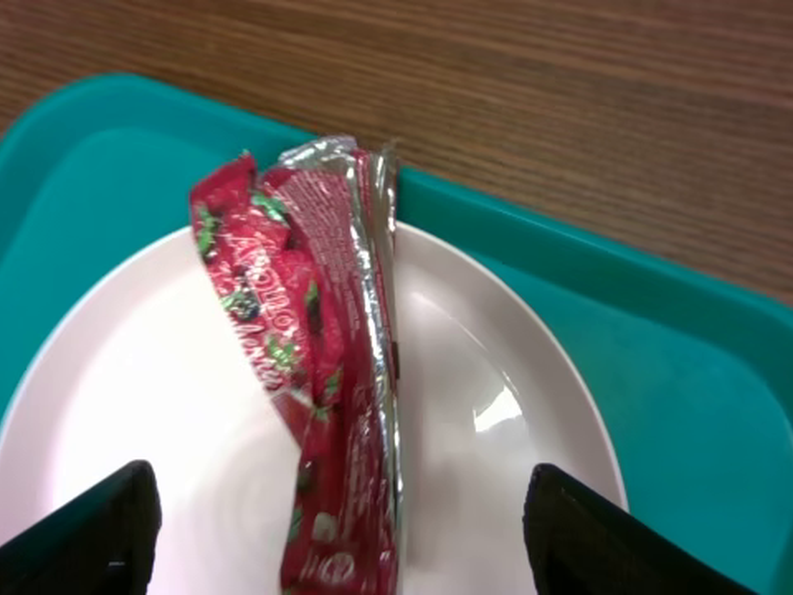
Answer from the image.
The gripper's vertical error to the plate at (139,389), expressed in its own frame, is 3 centimetres down.
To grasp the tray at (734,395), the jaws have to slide right.
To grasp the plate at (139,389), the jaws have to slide left.
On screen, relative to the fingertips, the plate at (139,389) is higher.
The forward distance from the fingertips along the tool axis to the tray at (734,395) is 6 centimetres.
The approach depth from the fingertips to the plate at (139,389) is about 8 centimetres.
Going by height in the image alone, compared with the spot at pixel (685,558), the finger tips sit higher.
